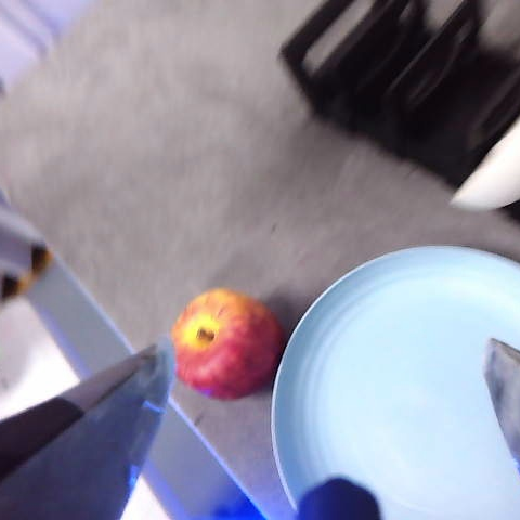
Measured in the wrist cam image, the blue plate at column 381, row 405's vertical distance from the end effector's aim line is 13.2 centimeters down.
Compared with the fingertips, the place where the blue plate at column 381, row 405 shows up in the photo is lower.
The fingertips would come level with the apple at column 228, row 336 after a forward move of 15.5 centimeters.
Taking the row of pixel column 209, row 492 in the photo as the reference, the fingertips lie above it.
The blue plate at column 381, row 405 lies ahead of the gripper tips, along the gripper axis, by 14.6 centimeters.
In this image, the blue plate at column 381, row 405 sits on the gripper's right.
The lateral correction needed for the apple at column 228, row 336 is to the left.
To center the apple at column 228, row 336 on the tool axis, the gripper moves 6.5 centimeters left and 8.5 centimeters down.
